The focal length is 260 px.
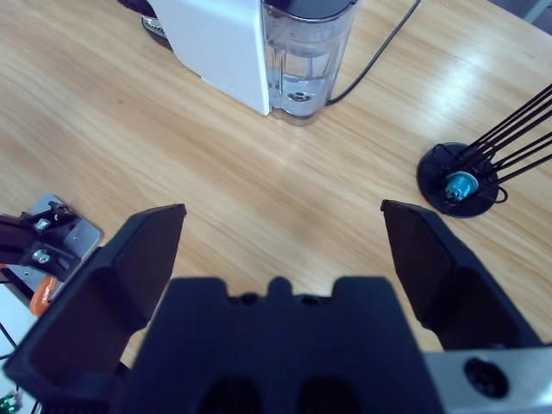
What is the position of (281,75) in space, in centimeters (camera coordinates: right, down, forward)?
(-0.1, -16.8, 30.0)

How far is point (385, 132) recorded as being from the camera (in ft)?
1.248

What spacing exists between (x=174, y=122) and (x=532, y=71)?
0.582m

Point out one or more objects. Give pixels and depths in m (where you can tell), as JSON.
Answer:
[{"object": "small blue capsule", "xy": [459, 185], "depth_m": 0.316}, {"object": "black cord", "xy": [379, 52]}, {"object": "clear water tank", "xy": [304, 60]}]

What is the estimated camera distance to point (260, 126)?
0.384 metres

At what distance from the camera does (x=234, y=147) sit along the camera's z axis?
0.376 metres

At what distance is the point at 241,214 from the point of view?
1.160 ft

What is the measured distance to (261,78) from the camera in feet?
1.018

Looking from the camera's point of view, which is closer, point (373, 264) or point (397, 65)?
point (373, 264)

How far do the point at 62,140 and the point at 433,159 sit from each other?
1.796 ft

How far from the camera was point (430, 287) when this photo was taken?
3.23 inches

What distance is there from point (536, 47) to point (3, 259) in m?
0.826

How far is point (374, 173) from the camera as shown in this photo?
1.200ft

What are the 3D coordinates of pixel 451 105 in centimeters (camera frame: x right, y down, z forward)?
(25.8, -17.3, 38.8)

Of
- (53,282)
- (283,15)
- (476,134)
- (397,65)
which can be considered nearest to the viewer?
(283,15)

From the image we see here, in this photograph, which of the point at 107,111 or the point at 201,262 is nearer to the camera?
the point at 201,262

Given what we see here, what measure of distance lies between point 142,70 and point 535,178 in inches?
24.35

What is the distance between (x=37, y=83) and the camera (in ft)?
1.331
